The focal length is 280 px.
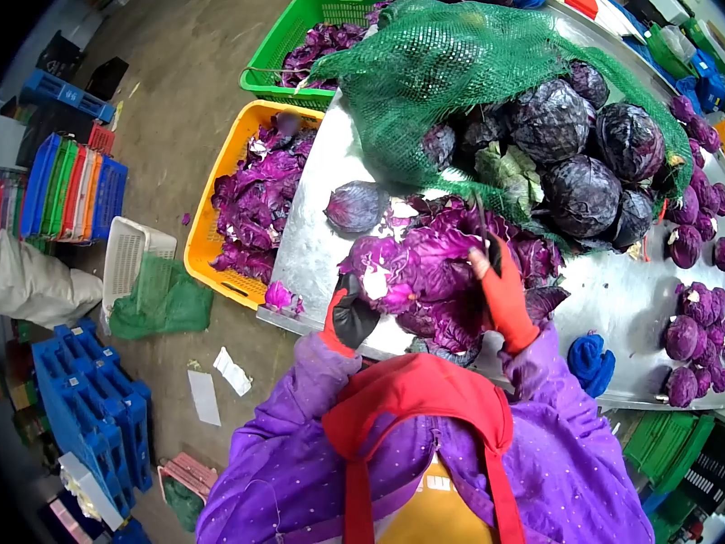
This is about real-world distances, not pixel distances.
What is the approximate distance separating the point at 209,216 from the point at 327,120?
0.516m

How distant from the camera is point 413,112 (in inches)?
12.77

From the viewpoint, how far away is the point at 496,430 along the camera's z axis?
0.745ft

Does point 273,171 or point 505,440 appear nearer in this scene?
point 505,440

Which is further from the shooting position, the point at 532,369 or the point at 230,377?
the point at 230,377

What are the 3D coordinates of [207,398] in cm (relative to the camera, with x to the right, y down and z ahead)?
(-86.3, 68.3, 124.2)

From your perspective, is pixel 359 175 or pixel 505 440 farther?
pixel 359 175

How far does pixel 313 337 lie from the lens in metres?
0.380

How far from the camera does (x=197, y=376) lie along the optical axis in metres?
1.247

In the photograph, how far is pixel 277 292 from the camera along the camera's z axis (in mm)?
495

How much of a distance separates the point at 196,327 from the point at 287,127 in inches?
42.03

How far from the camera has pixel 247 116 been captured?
72.5cm

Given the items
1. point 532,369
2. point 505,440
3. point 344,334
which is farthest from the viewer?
point 344,334

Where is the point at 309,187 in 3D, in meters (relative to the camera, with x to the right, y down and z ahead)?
(-0.098, -0.154, 0.492)

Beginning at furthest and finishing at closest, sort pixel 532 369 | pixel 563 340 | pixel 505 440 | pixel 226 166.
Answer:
1. pixel 226 166
2. pixel 563 340
3. pixel 532 369
4. pixel 505 440

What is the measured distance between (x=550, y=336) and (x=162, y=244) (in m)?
1.544

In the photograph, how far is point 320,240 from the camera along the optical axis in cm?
50.1

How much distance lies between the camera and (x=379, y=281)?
33.1 cm

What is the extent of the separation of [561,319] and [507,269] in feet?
0.861

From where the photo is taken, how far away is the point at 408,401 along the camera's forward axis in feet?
0.712

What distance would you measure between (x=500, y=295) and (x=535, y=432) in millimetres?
173

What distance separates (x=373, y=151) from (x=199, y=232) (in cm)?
63.7

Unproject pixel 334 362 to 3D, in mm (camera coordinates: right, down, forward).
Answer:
(-38, 118, 353)
